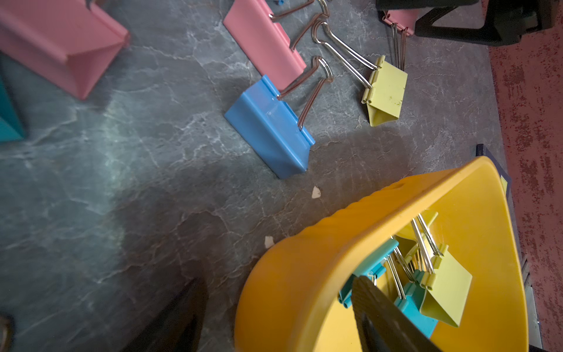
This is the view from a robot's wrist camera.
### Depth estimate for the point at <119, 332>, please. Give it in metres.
about 0.081 metres

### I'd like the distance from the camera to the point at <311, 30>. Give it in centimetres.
about 15.8 centimetres

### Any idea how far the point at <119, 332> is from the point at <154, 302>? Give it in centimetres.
about 1.4 centimetres

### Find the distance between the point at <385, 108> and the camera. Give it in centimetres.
about 17.1 centimetres

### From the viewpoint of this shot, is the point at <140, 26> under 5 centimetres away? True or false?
false

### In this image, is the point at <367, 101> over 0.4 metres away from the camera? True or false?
false

